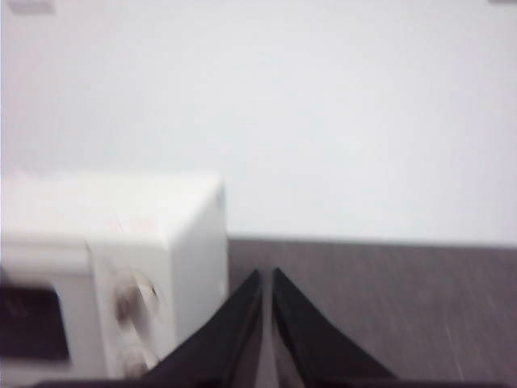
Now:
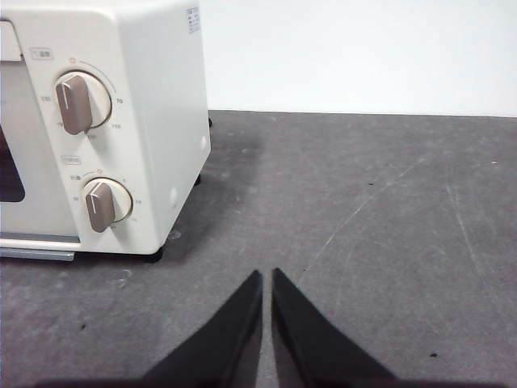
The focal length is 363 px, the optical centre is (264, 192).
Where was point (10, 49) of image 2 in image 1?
[83, 266]
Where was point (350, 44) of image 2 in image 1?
[352, 187]
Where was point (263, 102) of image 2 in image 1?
[275, 231]
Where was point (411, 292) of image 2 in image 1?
out of view
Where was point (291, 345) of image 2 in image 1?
on the gripper
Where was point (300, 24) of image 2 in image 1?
[308, 170]
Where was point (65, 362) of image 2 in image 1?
out of view
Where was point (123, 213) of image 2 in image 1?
hidden
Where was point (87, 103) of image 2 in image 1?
[138, 305]
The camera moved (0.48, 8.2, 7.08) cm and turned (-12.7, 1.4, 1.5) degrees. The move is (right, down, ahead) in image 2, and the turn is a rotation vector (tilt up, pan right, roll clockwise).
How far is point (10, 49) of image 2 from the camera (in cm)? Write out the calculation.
In image 1: (83, 266)
Lens distortion: small
With the camera's turn undone = (83, 266) rotated by (12.7, -1.4, -1.5) degrees = (77, 190)
Shift in y = 190 - 49 = 141 px
Pixels from centre = 190 - 192 = -2 px
Depth = (focal length * move down - pixels from centre * move ahead) / shift = (363 * 8.2 - (-2) * 7.08) / 141 = (2976.6 - (-14.16)) / 141 = 2990.76 / 141 = 21.2 cm
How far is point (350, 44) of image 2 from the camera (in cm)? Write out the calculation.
In image 1: (352, 187)
Lens distortion: small
With the camera's turn undone = (352, 187) rotated by (12.7, -1.4, -1.5) degrees = (344, 103)
Shift in y = 103 - 44 = 59 px
Pixels from centre = 103 - 192 = -89 px
Depth = (focal length * move down - pixels from centre * move ahead) / shift = (363 * 8.2 - (-89) * 7.08) / 59 = (2976.6 - (-630.12)) / 59 = 3606.72 / 59 = 61.1 cm
